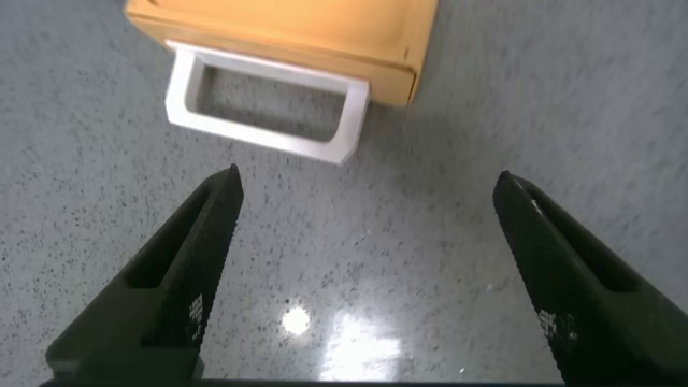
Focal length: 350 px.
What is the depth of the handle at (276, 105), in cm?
25.8
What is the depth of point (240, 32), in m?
0.212
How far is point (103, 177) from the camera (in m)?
0.305
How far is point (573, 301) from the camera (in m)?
0.081
